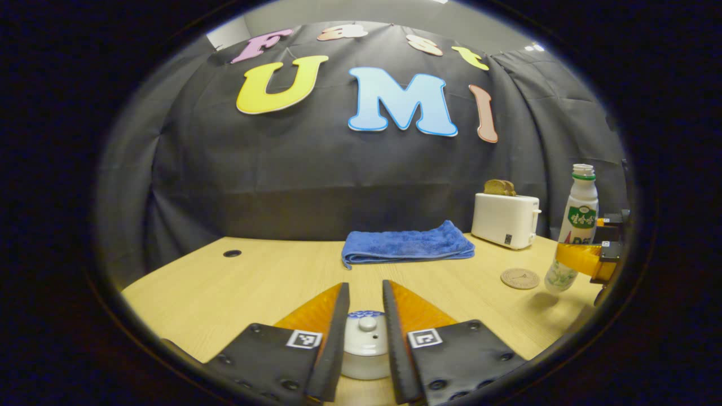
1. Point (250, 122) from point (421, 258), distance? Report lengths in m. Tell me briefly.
It comes to 0.695 m.
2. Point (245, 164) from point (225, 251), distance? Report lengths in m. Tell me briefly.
It comes to 0.317 m.
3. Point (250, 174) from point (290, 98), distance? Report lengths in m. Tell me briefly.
It comes to 0.317 m.
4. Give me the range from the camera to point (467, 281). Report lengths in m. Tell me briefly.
That's 0.271 m.
